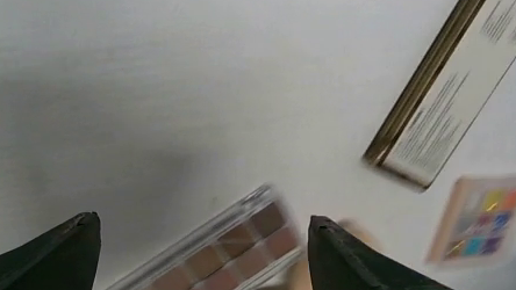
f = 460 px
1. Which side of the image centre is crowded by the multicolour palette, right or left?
Right.
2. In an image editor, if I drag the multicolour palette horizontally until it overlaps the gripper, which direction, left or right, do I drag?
Left.
